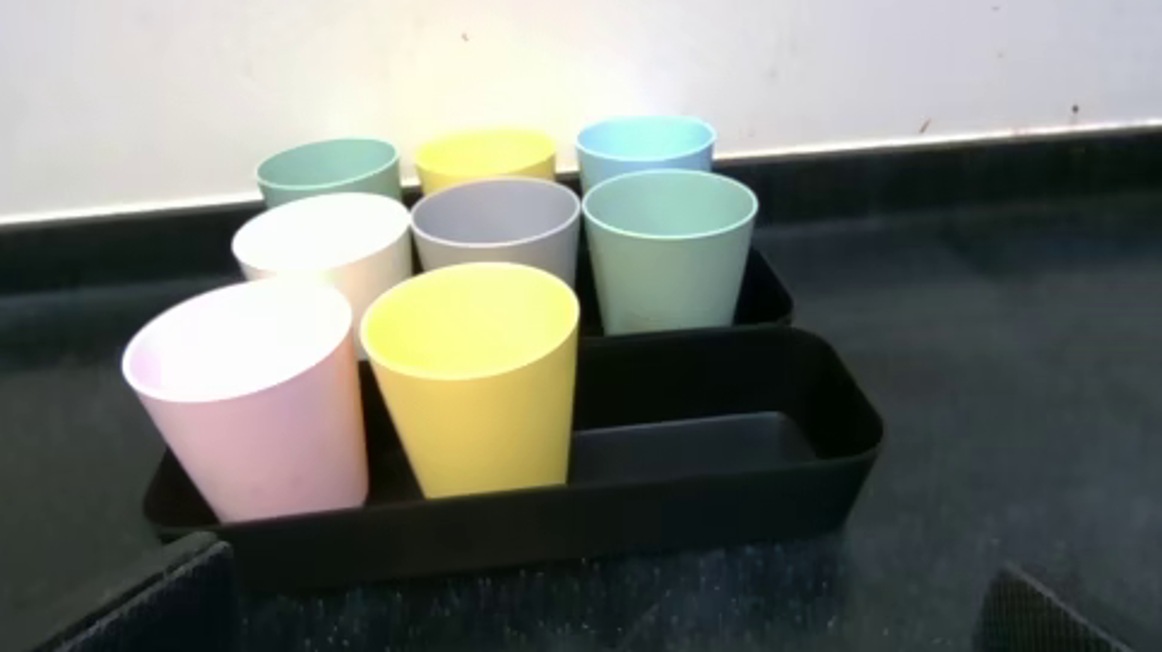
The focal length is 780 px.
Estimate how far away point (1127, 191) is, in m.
0.576
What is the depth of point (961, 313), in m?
0.441
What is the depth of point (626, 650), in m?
0.264
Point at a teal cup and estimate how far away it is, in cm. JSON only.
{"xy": [667, 215], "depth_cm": 41.4}
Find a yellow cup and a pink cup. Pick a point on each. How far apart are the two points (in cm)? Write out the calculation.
Yellow cup: pixel (470, 330), depth ~ 31.9 cm
Pink cup: pixel (239, 359), depth ~ 30.7 cm
Offset across the image ~ 9.1 cm
Depth offset = 31.9 - 30.7 = 1.2 cm
Straight-line distance = sqrt(offset across the image**2 + depth offset**2) = sqrt(9.1**2 + 1.2**2) = 9.2 cm
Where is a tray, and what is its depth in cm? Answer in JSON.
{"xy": [725, 419], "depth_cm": 36.4}
